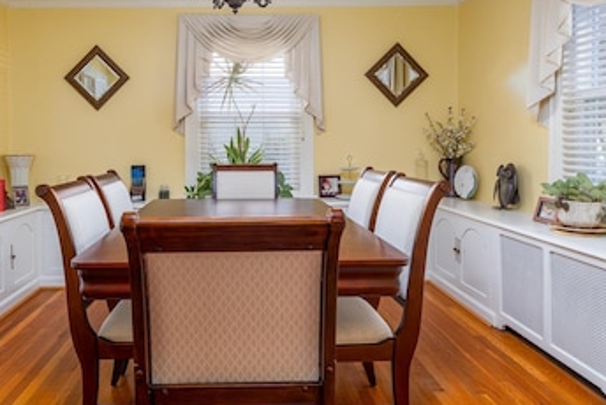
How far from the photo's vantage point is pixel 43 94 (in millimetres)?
4194

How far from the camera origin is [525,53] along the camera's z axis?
3.59m

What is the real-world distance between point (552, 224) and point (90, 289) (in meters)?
2.51

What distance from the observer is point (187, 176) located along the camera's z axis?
446 centimetres

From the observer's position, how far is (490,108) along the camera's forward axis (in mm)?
4123

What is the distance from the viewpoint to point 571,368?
9.21 feet

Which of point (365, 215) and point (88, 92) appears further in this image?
point (88, 92)

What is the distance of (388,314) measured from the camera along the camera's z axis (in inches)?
142

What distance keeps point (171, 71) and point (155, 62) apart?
0.54 feet

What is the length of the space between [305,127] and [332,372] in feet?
11.0

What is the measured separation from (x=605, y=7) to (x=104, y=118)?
12.3ft

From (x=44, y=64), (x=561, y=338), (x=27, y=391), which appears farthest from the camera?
(x=44, y=64)

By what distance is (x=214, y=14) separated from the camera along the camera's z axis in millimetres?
4253

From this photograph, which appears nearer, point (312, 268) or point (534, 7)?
point (312, 268)

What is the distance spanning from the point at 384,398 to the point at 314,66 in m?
2.88

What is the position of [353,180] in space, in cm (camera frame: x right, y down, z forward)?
(43, -22, 466)

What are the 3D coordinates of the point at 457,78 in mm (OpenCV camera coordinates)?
(1381, -1161, 4710)

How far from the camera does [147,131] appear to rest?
4.37 metres

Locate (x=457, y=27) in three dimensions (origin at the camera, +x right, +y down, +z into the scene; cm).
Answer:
(138, -162, 465)

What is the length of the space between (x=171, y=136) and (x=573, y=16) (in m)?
3.14

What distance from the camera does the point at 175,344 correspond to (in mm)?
1330

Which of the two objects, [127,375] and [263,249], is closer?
[263,249]

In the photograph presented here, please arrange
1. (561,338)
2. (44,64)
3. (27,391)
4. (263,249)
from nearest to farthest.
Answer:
(263,249) < (27,391) < (561,338) < (44,64)
